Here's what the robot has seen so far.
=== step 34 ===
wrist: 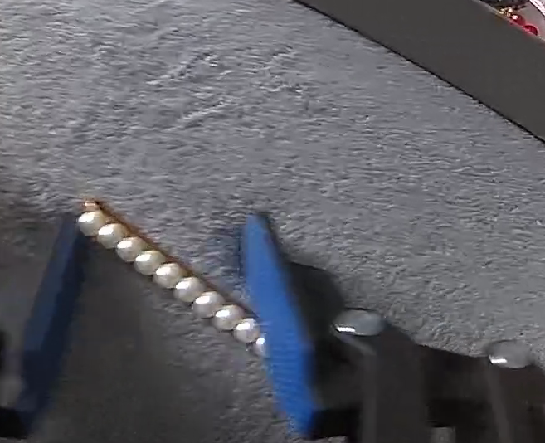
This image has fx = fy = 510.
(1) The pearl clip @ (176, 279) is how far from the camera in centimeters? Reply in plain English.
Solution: The depth is 11.6 cm.
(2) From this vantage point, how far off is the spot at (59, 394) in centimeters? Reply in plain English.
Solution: 9.8 cm.
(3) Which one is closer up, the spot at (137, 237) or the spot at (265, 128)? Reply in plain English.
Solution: The spot at (137, 237) is closer.
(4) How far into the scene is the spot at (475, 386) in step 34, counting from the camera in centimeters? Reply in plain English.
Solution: About 7.8 cm from the camera.
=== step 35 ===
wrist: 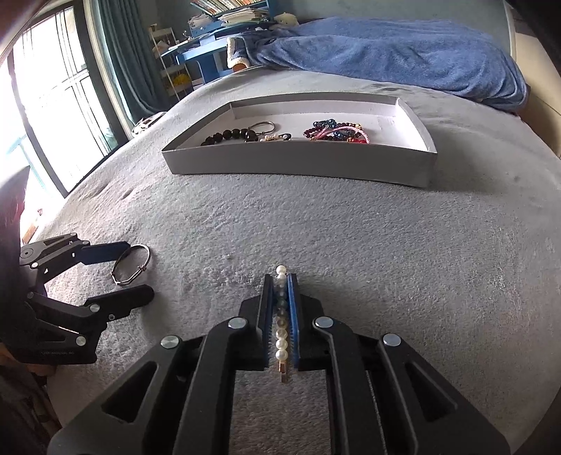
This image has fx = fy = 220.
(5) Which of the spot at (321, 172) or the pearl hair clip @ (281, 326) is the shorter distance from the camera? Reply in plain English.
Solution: The pearl hair clip @ (281, 326) is the nearer one.
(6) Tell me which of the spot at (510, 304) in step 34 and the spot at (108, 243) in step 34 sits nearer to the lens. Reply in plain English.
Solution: The spot at (108, 243) in step 34 sits closer.
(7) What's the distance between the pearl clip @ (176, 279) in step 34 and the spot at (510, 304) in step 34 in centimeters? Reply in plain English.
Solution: It's about 10.1 cm.
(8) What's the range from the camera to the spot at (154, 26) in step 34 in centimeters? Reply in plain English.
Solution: Approximately 15.5 cm.
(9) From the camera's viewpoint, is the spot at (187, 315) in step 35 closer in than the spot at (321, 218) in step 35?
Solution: Yep.
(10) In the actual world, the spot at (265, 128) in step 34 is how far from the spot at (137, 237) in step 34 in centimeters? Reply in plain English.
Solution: Just about 5.2 cm.
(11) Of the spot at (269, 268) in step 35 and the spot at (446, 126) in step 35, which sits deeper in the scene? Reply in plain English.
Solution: The spot at (446, 126) in step 35, it's more distant.
